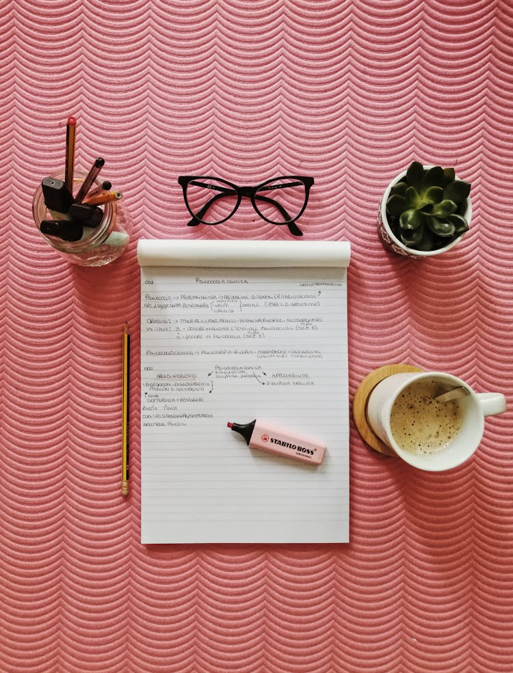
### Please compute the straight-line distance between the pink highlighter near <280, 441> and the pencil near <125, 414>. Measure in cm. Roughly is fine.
16 centimeters.

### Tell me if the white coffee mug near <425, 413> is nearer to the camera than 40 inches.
Yes.

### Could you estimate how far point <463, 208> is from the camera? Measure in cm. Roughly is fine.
55 centimeters.

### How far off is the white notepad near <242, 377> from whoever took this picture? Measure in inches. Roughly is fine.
23 inches.

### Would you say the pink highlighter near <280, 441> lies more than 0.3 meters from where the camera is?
Yes.

